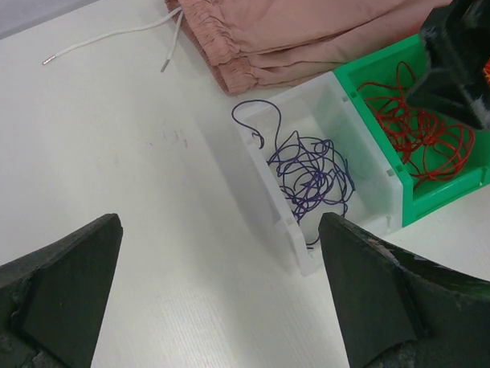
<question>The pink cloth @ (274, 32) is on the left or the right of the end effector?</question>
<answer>The answer is right.</answer>
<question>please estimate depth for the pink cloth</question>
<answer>Close to 417 millimeters.</answer>
